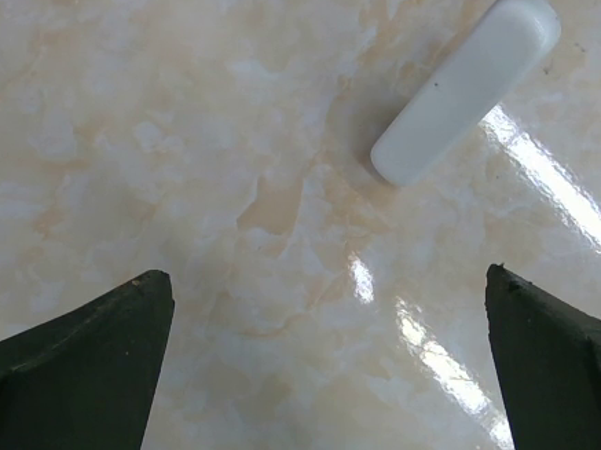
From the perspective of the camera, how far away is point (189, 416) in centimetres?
28.9

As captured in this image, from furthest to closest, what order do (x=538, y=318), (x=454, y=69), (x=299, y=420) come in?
(x=299, y=420) → (x=454, y=69) → (x=538, y=318)

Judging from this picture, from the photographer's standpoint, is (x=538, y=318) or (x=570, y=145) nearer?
(x=538, y=318)

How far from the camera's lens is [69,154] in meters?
0.299

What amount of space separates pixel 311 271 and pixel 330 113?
0.285 ft

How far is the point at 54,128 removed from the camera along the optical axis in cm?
30.0

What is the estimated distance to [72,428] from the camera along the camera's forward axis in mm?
96

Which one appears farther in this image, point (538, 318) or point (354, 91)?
point (354, 91)

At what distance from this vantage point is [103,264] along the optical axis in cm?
29.5

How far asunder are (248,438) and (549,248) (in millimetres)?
191

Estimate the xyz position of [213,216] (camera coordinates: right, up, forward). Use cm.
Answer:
(-4.7, 0.5, 29.4)

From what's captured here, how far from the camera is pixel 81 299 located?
294mm

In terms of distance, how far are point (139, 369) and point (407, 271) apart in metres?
0.187

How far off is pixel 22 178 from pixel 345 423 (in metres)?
0.220

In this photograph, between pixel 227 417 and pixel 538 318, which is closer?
pixel 538 318

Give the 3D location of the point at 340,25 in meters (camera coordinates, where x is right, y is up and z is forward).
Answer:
(0.022, 0.111, 0.296)

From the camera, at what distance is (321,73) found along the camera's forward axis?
0.295 metres

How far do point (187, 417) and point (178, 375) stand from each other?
23mm

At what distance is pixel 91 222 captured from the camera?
0.296 meters

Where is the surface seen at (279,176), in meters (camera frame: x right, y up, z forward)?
(-0.011, 0.026, 0.293)

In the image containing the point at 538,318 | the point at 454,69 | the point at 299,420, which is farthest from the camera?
the point at 299,420

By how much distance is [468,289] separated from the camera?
286mm

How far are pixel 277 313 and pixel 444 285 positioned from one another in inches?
3.59
